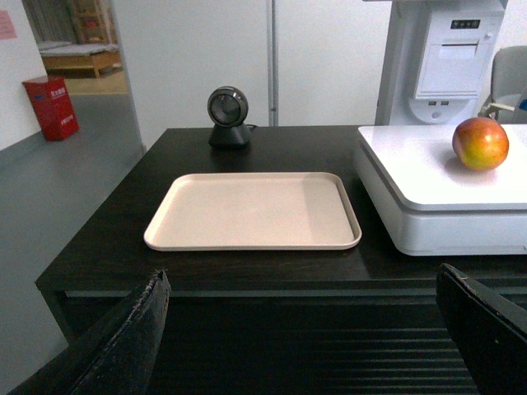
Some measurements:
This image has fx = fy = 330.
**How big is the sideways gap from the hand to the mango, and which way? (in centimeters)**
It comes to 25.5cm right.

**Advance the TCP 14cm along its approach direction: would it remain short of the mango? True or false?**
True.

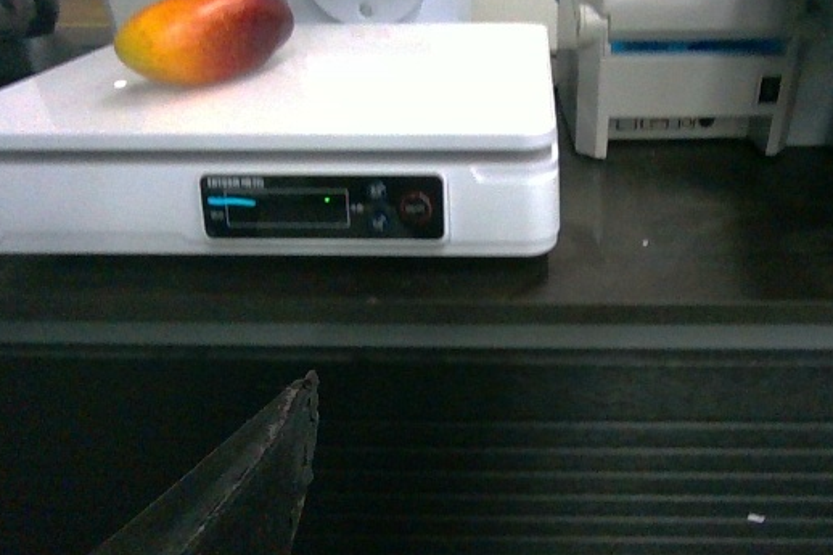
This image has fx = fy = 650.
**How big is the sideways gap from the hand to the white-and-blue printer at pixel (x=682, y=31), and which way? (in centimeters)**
It comes to 10.7cm right.

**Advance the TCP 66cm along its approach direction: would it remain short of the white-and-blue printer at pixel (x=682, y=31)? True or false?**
False.

